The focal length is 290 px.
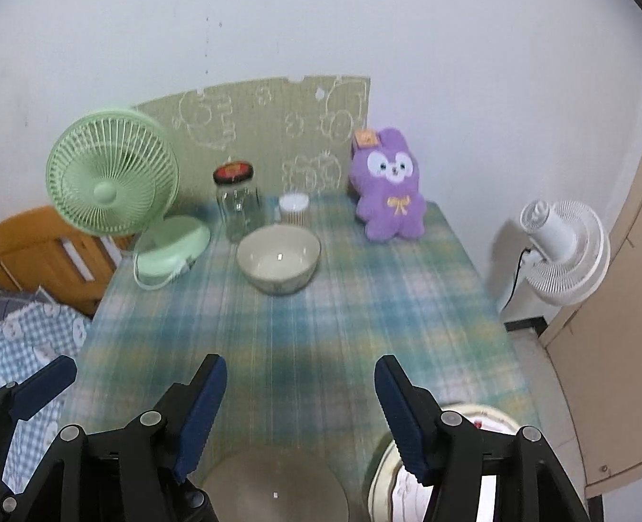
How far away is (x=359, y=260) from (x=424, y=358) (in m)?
0.210

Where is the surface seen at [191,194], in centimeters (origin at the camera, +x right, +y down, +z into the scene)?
(-29.3, -15.8, 61.5)

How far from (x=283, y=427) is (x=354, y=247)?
33.8 centimetres

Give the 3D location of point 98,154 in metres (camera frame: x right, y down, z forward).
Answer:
(-0.293, -0.153, 0.291)

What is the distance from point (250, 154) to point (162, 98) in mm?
225

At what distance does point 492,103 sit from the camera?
0.509 m

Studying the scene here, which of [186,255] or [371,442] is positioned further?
[186,255]

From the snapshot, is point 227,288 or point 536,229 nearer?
point 227,288

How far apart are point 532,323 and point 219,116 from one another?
5.161 feet

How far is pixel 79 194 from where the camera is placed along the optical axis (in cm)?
31.3

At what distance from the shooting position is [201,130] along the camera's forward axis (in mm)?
517

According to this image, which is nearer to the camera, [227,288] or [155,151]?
[155,151]

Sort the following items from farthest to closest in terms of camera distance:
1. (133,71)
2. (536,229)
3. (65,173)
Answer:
1. (536,229)
2. (133,71)
3. (65,173)

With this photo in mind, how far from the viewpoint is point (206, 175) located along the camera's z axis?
0.590m

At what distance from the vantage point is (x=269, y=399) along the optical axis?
13.06 inches

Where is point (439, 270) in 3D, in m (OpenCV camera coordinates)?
(0.213, 0.014, 0.498)

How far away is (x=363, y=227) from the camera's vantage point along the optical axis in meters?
0.587

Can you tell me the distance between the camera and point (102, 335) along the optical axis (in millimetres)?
387

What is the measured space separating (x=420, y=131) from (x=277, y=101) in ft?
0.996

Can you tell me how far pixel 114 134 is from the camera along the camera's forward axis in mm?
288

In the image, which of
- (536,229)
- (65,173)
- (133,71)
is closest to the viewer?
(65,173)

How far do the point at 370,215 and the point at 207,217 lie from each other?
1.163ft

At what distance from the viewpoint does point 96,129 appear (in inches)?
10.75
